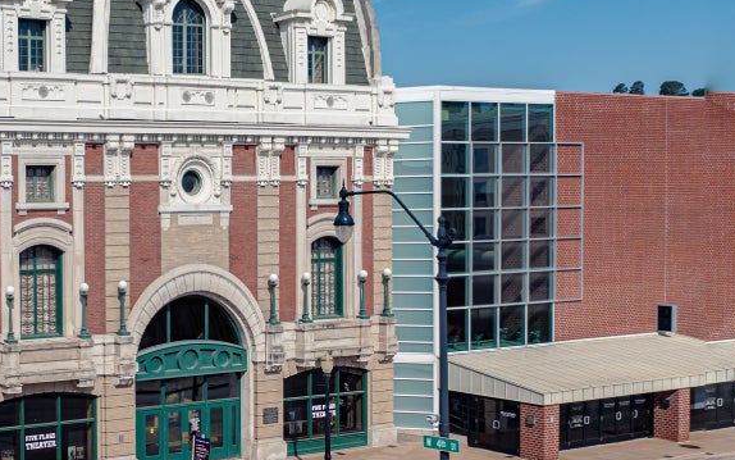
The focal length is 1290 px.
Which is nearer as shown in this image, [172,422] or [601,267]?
[172,422]

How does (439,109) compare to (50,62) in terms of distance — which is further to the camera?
(439,109)

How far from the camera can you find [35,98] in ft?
125

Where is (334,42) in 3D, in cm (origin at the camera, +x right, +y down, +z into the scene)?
(-113, -649, 4463)

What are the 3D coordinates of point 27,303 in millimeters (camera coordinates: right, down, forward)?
(-10271, 2210, 38494)

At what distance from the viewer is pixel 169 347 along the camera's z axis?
40.8 m

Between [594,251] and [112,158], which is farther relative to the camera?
[594,251]

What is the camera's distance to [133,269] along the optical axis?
3998 cm

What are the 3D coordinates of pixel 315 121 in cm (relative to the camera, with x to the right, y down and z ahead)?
(-176, -369, 4357)

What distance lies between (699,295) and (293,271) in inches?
752

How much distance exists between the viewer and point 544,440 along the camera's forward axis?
43.5 metres

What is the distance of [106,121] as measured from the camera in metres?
38.8

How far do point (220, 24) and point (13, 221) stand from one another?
938 cm

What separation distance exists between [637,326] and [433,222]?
422 inches

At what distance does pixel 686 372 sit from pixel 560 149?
31.4ft

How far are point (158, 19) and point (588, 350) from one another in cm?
2109

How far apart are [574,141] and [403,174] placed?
7216mm

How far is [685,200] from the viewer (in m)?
52.9

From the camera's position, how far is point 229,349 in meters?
42.0

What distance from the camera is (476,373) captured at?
1790 inches

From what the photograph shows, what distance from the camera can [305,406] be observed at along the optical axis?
4417 centimetres
